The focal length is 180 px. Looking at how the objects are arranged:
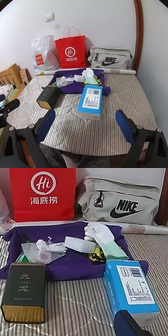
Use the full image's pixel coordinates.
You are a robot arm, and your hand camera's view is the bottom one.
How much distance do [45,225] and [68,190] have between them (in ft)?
0.511

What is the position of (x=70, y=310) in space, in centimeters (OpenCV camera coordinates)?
(-2.6, 12.5, 36.6)

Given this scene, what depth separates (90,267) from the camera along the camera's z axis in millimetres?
435

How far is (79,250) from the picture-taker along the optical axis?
1.564 feet

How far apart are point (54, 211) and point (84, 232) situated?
14.3 centimetres

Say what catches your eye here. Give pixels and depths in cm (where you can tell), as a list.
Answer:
- grey Nike bag [120, 201]: 64.1 cm
- purple cloth [74, 264]
- dark green tin [25, 288]: 31.4 cm
- clear plastic pouch [38, 253]
- blue tissue pack [132, 290]: 35.6 cm
- paper roll [138, 229]: 66.7 cm

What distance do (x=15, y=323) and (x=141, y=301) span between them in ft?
0.840

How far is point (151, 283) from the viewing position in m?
0.470

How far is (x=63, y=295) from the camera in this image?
15.69 inches

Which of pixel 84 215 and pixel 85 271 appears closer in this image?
pixel 85 271

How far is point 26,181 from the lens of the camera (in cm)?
54.3

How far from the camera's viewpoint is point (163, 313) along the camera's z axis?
1.291 ft

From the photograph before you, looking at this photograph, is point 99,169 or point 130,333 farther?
point 99,169

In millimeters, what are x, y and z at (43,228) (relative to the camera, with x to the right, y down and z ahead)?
(-128, -78, 562)

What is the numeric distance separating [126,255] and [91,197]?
0.957ft

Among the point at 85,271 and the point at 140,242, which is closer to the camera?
the point at 85,271

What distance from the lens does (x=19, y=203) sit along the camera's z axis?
586 mm

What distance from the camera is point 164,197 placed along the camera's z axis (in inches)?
32.48
